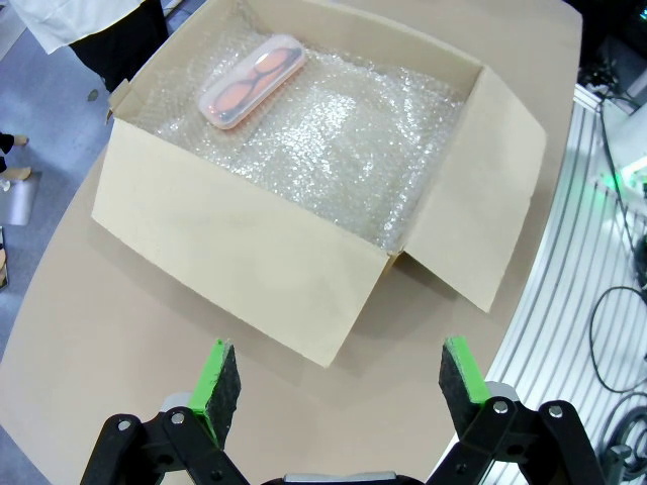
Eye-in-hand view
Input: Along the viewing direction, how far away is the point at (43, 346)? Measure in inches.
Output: 15.9 inches
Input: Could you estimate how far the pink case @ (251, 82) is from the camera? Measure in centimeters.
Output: 44.1 centimeters
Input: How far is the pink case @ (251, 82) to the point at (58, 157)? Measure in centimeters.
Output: 174.1 centimeters
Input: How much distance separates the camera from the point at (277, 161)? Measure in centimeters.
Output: 43.4 centimeters
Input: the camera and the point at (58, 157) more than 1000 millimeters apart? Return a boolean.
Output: true
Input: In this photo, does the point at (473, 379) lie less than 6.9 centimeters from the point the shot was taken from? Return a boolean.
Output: false
